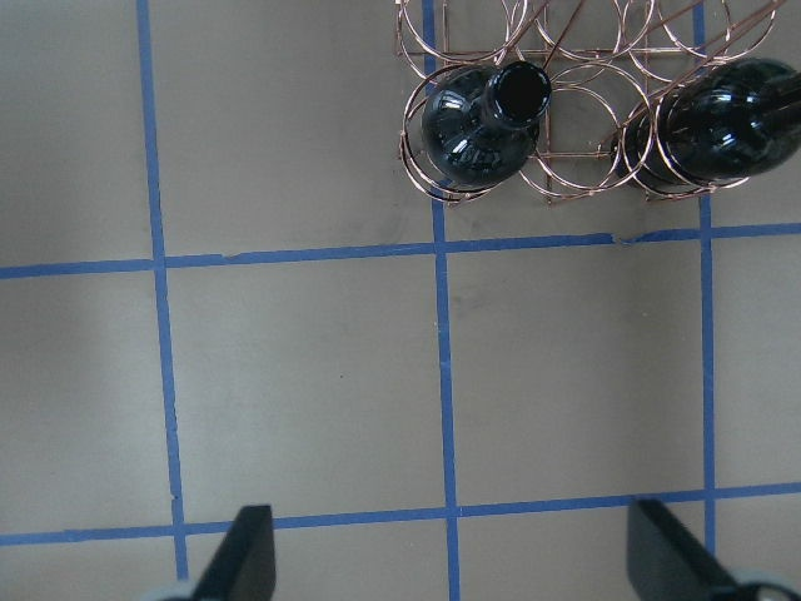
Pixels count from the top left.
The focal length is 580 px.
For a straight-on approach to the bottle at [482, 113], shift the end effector 2.7 cm right and 13.5 cm up.
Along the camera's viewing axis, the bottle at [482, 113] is 28.7 cm out.
